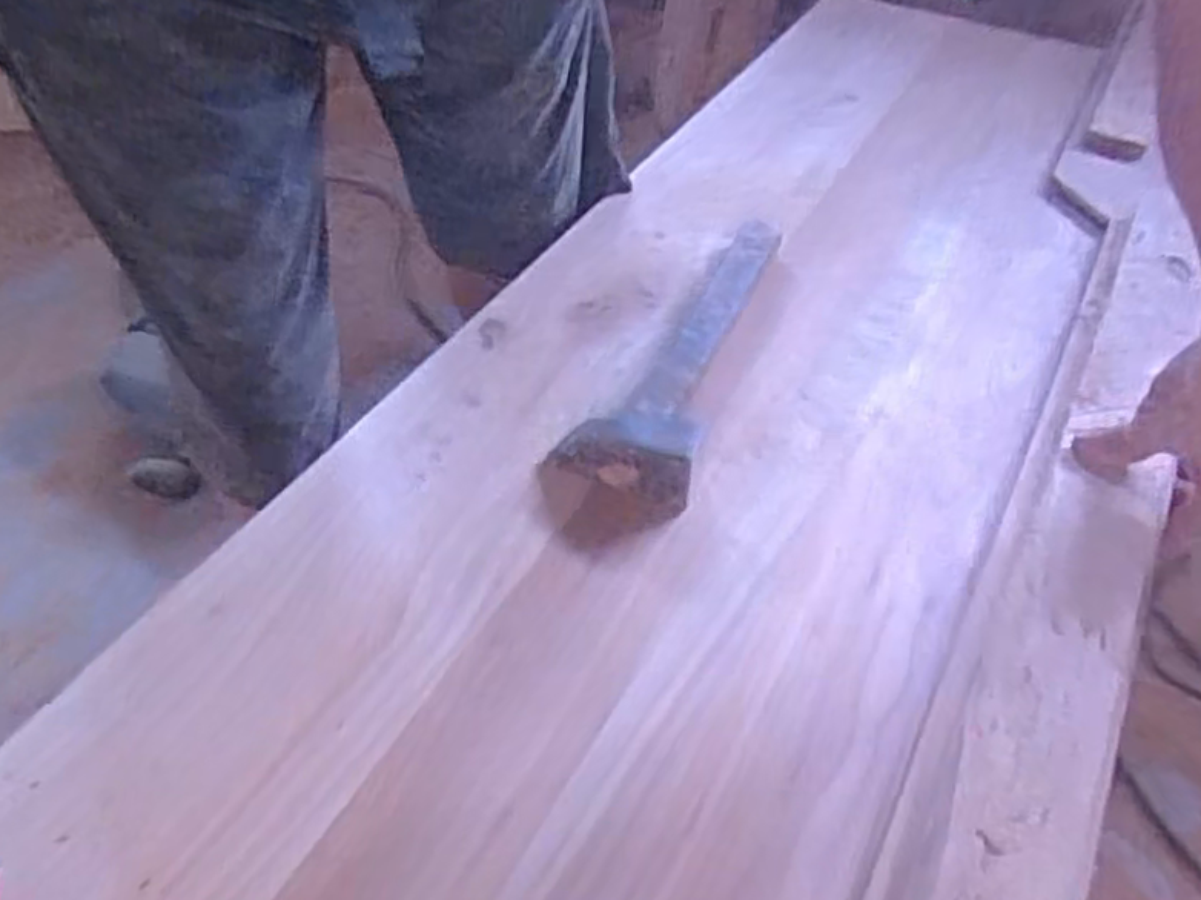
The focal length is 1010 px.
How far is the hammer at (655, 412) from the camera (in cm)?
70.0
